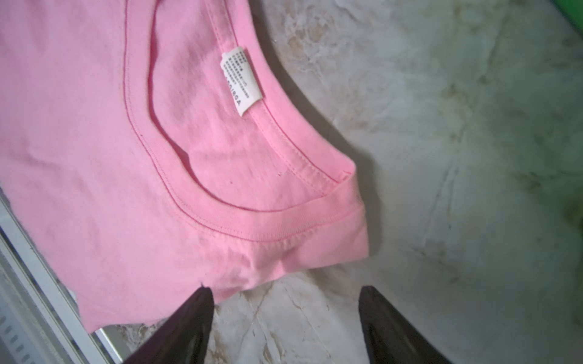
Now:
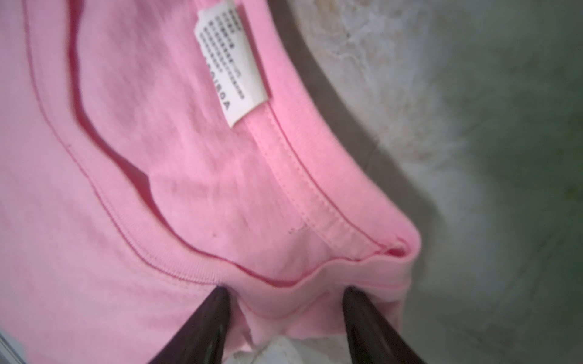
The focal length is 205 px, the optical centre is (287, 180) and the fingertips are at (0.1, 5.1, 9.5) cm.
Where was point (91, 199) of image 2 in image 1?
[150, 169]
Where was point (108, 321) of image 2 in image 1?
[150, 268]
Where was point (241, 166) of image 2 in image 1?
[248, 139]
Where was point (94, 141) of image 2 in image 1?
[159, 130]
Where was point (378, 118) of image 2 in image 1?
[331, 105]
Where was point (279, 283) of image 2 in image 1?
[273, 211]
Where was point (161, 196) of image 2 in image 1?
[197, 163]
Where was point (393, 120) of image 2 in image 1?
[340, 105]
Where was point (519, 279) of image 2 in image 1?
[438, 201]
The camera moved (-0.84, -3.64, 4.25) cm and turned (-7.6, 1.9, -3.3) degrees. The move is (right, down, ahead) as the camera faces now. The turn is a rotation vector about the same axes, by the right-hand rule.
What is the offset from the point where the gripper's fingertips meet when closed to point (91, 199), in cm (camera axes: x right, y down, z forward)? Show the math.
Same point in image 1: (150, 169)
Lens distortion: small
Without the rotation = (150, 169) rotated by (7.6, -1.9, 3.3) degrees = (139, 132)
Shift in y = 132 - 199 = -67 px
Pixels from centre = 132 - 180 = -48 px
Depth = (focal length * move down - pixels from centre * move ahead) / shift = (205 * (-3.64) - (-48) * 4.25) / (-67) = (-746.2 - (-204)) / (-67) = -542.2 / (-67) = 8.1 cm
Right of the camera = (x - centre x) * depth / focal length = (91 - 287) * 8.1 / 205 = -7.7 cm
Down from the camera = (y - centre y) * depth / focal length = (199 - 180) * 8.1 / 205 = 0.8 cm
Offset = (right, down, depth) - fingertips = (-7.7, 0.8, 8.1) - (0.1, 5.1, 9.5) = (-7.8, -4.3, -1.4) cm
Between the fingers? no
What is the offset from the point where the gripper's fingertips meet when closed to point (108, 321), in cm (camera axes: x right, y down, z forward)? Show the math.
Same point in image 1: (150, 268)
Lens distortion: small
Without the rotation = (150, 268) rotated by (7.6, -1.9, 3.3) degrees = (142, 231)
Shift in y = 231 - 321 = -90 px
Pixels from centre = 231 - 180 = 51 px
Depth = (focal length * move down - pixels from centre * move ahead) / shift = (205 * (-3.64) - 51 * 4.25) / (-90) = (-746.2 - 216.75) / (-90) = -962.95 / (-90) = 10.7 cm
Right of the camera: about -9.4 cm
Down from the camera: about 6.9 cm
Offset = (right, down, depth) - fingertips = (-9.4, 6.9, 10.7) - (0.1, 5.1, 9.5) = (-9.5, 1.8, 1.2) cm
Between the fingers? no
